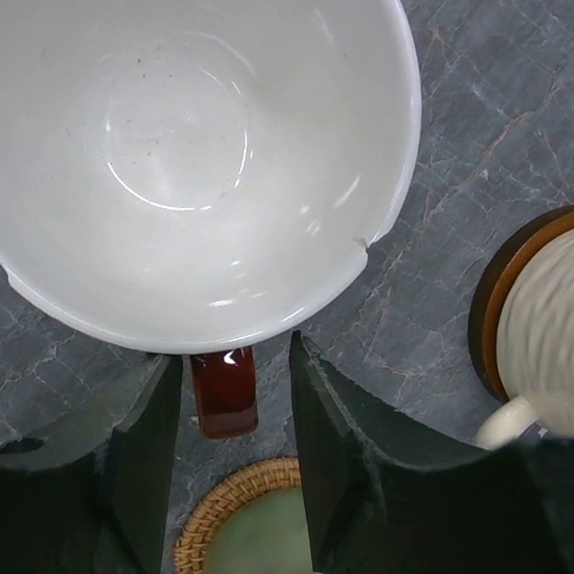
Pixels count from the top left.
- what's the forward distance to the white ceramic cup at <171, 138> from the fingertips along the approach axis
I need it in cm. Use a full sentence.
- Projected onto the approach axis, the distance from the fingertips to the white ceramic cup at <171, 138> comes to 7.5 cm.
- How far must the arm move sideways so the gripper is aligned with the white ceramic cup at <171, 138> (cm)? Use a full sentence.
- Laterally, the white ceramic cup at <171, 138> lies away from the gripper tips by 2.3 cm left.
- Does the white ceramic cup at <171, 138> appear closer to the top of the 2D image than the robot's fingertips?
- Yes.
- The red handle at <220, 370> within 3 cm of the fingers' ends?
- yes
